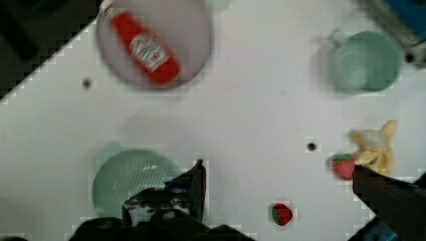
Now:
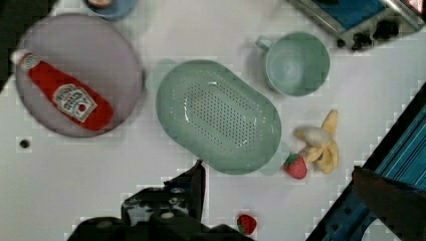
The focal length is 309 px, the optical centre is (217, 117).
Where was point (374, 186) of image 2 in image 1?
on the gripper
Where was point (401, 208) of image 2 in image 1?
on the gripper
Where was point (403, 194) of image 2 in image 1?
on the gripper
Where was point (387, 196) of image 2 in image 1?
on the gripper
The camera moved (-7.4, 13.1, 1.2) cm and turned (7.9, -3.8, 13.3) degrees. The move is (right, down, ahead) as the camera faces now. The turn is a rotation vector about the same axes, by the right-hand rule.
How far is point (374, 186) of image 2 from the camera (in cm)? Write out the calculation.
Match in image 1: it moves with the camera, so can't triangulate
Estimated depth ≈ 15.2 cm
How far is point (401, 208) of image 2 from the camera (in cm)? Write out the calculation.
Match in image 1: it moves with the camera, so can't triangulate
Estimated depth ≈ 12.8 cm
